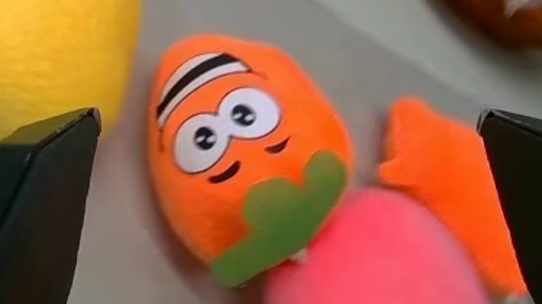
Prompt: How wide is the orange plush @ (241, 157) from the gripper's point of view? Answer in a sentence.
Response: The true width of the orange plush @ (241, 157) is 6.7 centimetres.

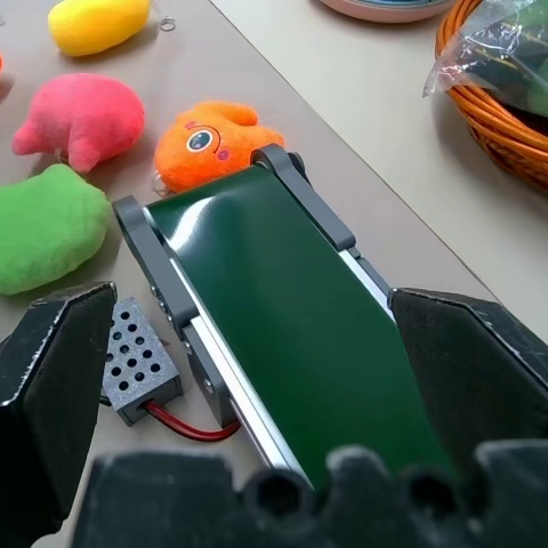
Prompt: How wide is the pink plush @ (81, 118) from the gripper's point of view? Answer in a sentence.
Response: The true width of the pink plush @ (81, 118) is 8.8 centimetres.

